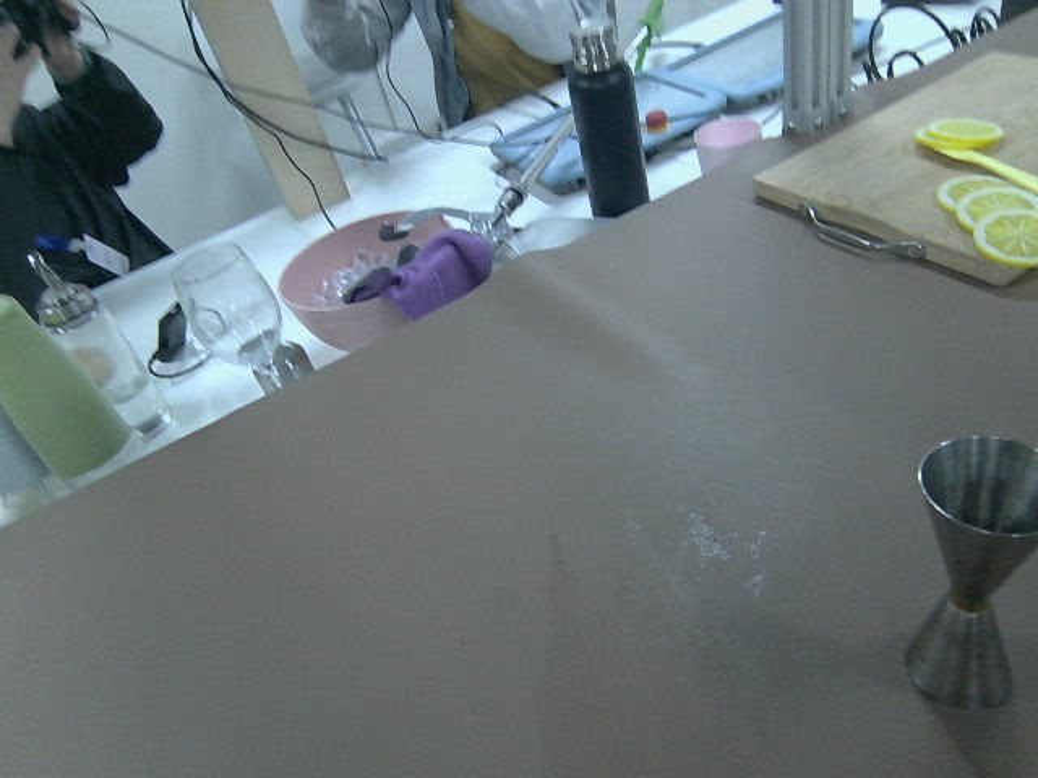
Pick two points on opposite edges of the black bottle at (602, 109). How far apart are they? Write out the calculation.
Actual span ≈ 6.9 cm
Edges: (573, 115), (636, 103)
Apparent span = √((636 − 573)² + (115 − 103)²) = 64 px
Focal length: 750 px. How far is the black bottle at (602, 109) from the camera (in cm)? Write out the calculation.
Distance from the camera = focal length × actual span / apparent span = 750 × 6.9 / 64 = 80.9 cm
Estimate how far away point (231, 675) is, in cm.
41.9
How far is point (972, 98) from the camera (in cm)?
69.7
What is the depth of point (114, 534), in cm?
53.9
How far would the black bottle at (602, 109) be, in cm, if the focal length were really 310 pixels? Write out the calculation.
Distance from the camera = focal length × actual span / apparent span = 310 × 6.9 / 64 = 33.4 cm
